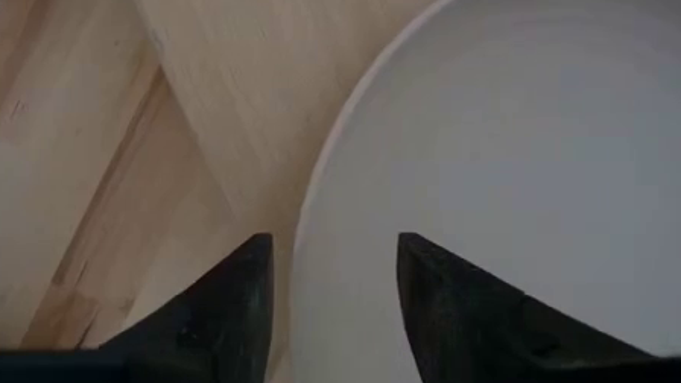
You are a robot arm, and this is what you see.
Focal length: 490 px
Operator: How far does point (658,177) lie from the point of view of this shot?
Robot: 19.8 centimetres.
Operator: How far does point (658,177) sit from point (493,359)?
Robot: 16.7 centimetres.
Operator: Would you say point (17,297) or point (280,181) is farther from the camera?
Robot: Point (17,297).
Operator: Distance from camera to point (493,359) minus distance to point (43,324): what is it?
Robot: -19.4 centimetres.
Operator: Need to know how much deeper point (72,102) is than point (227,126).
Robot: 11.5 centimetres.
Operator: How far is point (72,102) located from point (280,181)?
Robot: 17.8 centimetres.
